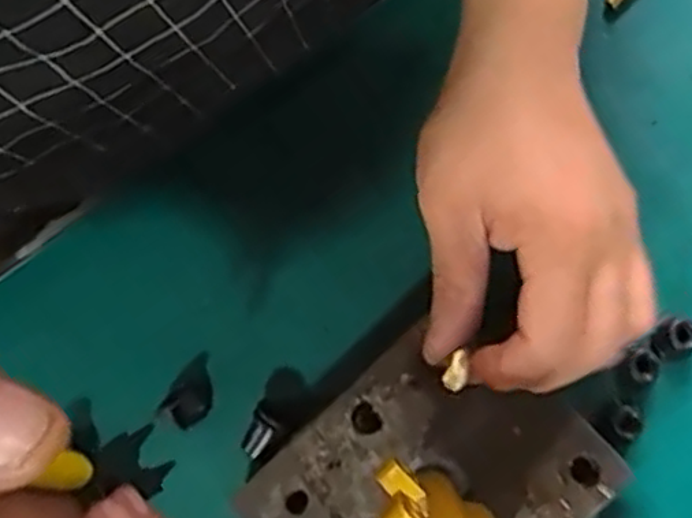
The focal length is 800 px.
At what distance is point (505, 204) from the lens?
25.9 centimetres

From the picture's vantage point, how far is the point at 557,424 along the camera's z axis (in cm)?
30.7

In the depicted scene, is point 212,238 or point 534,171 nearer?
point 534,171

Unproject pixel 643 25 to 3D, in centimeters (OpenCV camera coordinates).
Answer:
(13.7, -10.8, 34.5)

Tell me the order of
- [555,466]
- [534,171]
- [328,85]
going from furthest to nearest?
[328,85]
[555,466]
[534,171]

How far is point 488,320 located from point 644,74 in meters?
0.150

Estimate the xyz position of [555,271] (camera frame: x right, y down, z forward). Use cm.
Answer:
(6.8, 0.4, 25.2)

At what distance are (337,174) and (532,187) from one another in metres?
0.121

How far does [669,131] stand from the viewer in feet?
1.113

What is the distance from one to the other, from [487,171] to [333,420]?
11.9 centimetres

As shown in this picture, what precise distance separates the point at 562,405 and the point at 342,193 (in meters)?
0.130

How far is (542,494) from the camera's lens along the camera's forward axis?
1.005 ft

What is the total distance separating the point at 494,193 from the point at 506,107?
29 mm

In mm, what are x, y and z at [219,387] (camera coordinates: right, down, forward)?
(-51, 53, 355)

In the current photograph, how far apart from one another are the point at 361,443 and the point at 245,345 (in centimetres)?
7.0

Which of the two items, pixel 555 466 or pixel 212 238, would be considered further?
pixel 212 238

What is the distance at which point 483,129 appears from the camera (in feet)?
0.866

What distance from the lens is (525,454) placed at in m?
0.309

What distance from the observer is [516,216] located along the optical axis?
258 millimetres

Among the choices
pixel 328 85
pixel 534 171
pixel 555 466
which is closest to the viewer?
pixel 534 171

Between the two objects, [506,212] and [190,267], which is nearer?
[506,212]

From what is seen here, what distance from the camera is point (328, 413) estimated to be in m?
0.322

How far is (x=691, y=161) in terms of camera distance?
0.337 metres
